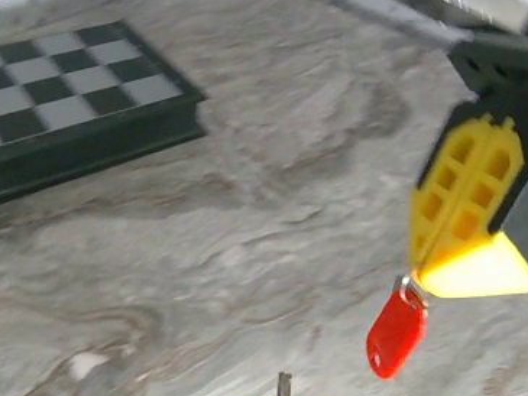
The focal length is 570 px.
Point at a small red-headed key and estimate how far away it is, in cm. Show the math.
Pixel: (395, 334)
Opposite edges: (376, 374), (419, 291)
Size in the image = sqrt((419 - 376)^2 + (374 - 291)^2) = 93 px
Real size ≈ 3.8 cm
Distance from the camera = focal length * real size / size in the image = 570 * 3.8 / 93 = 23.3 cm
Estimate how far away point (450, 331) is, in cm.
39.8
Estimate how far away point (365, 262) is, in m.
0.439
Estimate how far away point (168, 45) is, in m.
0.663
